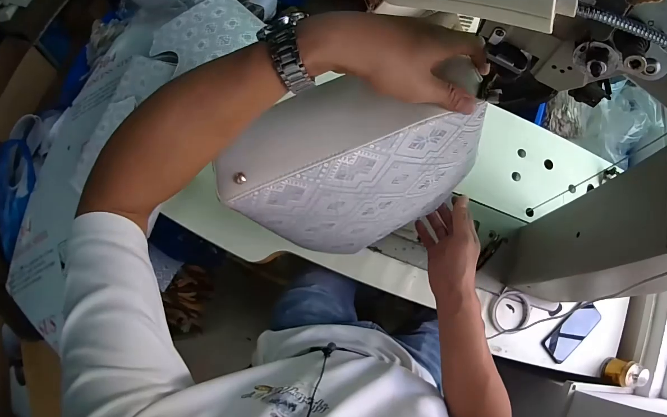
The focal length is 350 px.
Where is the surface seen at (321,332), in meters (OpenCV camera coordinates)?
(-0.029, 0.226, 0.610)

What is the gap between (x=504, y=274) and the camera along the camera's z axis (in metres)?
0.668

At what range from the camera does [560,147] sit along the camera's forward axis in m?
0.737

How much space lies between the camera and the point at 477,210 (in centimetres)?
71.7

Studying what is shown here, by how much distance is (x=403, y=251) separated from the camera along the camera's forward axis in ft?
2.270

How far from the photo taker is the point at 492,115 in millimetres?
762

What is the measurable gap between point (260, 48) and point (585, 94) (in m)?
0.269

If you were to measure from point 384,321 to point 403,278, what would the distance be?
61.6 centimetres

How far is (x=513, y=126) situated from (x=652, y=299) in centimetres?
58.3

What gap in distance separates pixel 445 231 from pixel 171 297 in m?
1.137

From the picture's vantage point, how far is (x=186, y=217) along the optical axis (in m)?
1.174

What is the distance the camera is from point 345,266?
0.704 meters

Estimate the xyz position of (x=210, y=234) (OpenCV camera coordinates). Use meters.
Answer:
(-0.459, 0.098, 1.225)

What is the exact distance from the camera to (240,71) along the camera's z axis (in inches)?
8.32

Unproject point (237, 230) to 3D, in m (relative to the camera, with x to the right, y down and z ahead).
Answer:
(-0.359, 0.082, 1.246)

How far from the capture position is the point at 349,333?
2.000ft

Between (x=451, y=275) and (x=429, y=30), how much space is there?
32.2 centimetres
